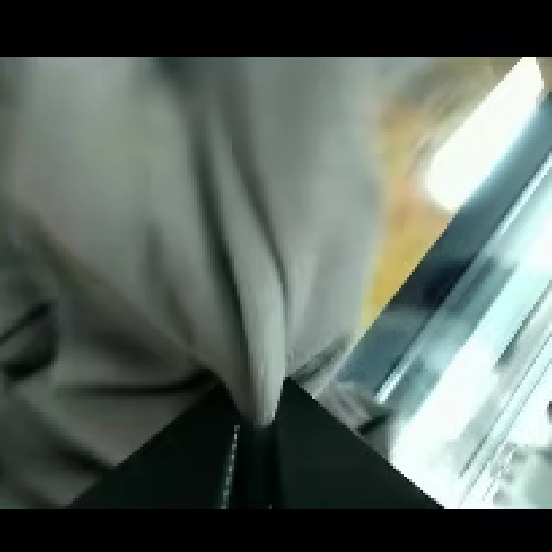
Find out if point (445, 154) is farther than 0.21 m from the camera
yes

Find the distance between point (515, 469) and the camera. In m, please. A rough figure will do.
~0.47 m

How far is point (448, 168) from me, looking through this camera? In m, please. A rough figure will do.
~0.45 m

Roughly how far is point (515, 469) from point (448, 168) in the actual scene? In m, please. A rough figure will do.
~0.22 m

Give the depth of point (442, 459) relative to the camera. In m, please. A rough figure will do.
~0.47 m

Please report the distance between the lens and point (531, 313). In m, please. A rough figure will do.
~0.53 m

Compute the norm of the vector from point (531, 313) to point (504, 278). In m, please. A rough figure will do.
~0.05 m

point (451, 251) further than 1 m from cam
no

